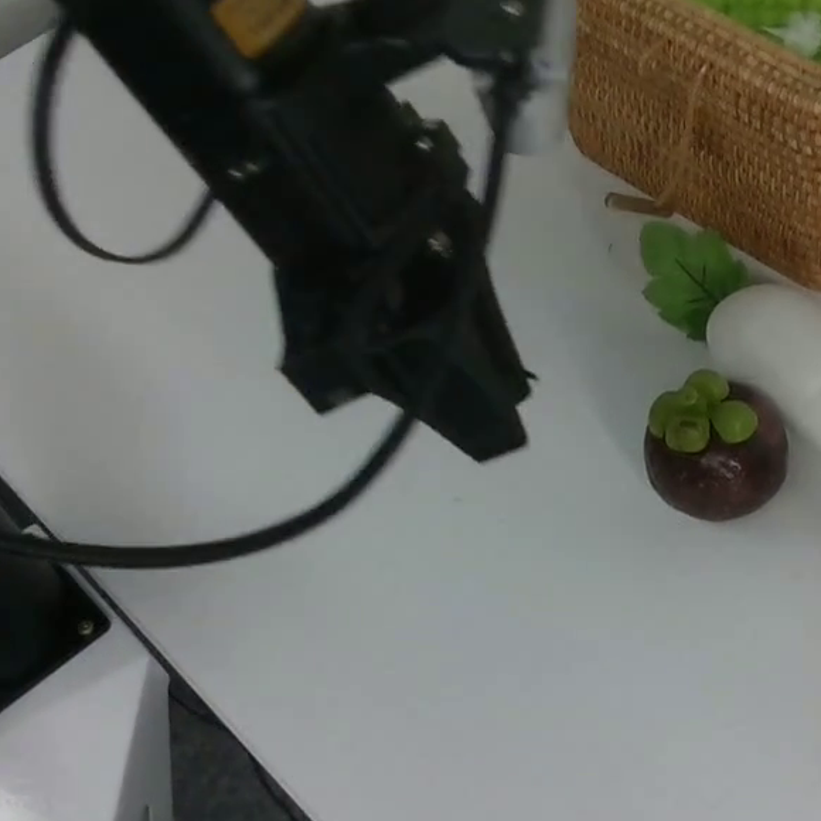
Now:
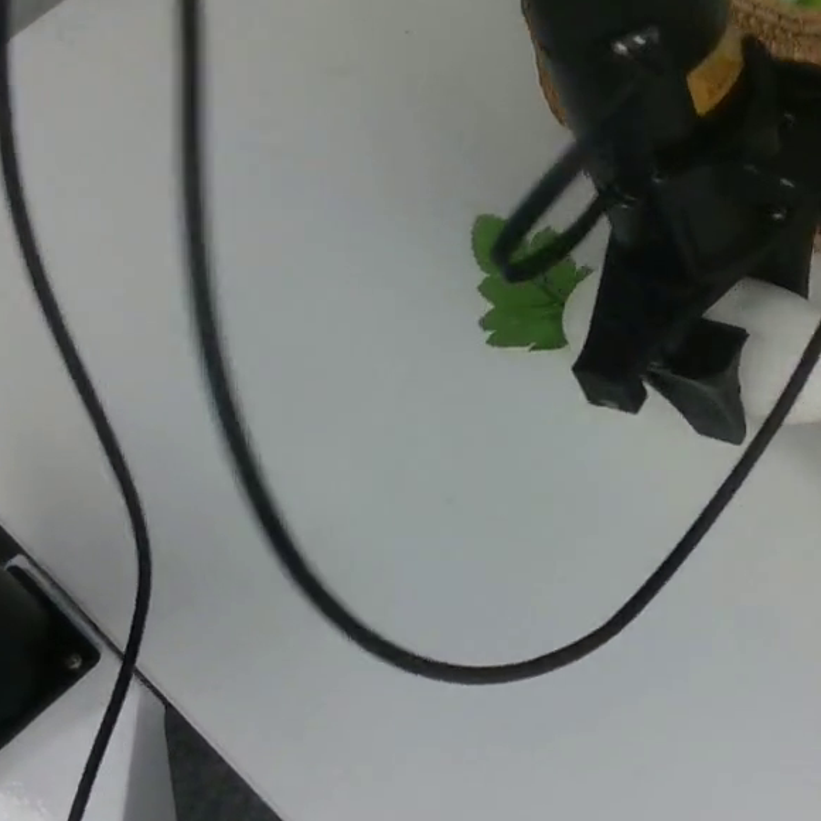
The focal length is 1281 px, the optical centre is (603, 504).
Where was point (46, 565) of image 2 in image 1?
[59, 535]
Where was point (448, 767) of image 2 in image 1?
[447, 753]
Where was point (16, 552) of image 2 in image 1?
[32, 521]
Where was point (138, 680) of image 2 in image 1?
[146, 648]
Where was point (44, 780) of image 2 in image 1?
[52, 736]
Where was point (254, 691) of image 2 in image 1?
[262, 670]
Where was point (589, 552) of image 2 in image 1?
[593, 558]
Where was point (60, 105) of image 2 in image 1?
[96, 98]
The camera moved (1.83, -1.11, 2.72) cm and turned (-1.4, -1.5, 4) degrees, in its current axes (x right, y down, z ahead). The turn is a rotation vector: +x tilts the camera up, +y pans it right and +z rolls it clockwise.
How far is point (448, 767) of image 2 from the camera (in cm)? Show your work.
Same point in image 1: (447, 753)
Lens distortion: small
Without the rotation = (447, 753) rotated by (1.4, 1.5, -4) degrees = (498, 729)
Disparity in x = 498 - 448 = 50 px
Pixels from centre = 498 - 603 = -105 px
Depth = (focal length * move right - pixels from centre * move ahead) / disparity = (1281 * 1.83 - (-105) * 2.72) / 50 = (2344.23 - (-285.6)) / 50 = 2629.83 / 50 = 52.6 cm
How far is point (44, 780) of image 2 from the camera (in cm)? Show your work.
Same point in image 1: (52, 736)
Lens distortion: small
Without the rotation = (52, 736) rotated by (1.4, 1.5, -4) degrees = (110, 738)
Disparity in x = 110 - 44 = 66 px
Pixels from centre = 110 - 603 = -493 px
Depth = (focal length * move right - pixels from centre * move ahead) / disparity = (1281 * 1.83 - (-493) * 2.72) / 66 = (2344.23 - (-1340.96)) / 66 = 3685.19 / 66 = 55.8 cm
